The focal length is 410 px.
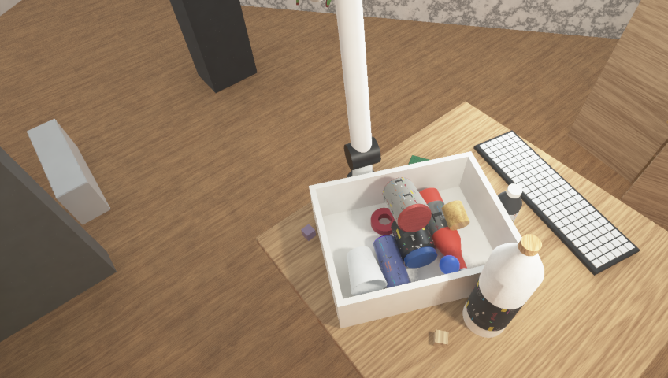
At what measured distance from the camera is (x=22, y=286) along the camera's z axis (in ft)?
5.233

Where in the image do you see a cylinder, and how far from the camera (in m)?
[455, 215], 0.906 m

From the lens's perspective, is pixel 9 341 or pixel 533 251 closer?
pixel 533 251

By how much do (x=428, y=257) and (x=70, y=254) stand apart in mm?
1463

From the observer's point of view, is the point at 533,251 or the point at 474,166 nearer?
the point at 533,251

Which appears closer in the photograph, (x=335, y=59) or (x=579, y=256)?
(x=579, y=256)

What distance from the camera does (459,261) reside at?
0.901 metres

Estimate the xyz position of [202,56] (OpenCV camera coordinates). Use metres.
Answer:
(-0.759, -0.764, 2.380)

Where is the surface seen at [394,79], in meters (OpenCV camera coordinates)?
(0.375, -0.679, 2.572)

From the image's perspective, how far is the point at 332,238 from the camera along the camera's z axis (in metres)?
1.008

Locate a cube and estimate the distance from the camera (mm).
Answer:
(440, 339), 826 mm

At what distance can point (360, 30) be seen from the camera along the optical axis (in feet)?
2.556

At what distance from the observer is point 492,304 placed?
0.731 metres

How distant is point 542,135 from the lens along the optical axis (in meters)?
2.217

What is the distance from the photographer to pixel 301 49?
111.34 inches

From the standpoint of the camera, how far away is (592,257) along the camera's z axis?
0.922 m

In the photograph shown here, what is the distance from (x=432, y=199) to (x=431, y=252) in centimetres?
15.7

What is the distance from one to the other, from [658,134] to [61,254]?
251.7 centimetres

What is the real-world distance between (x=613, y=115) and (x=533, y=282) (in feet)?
5.494
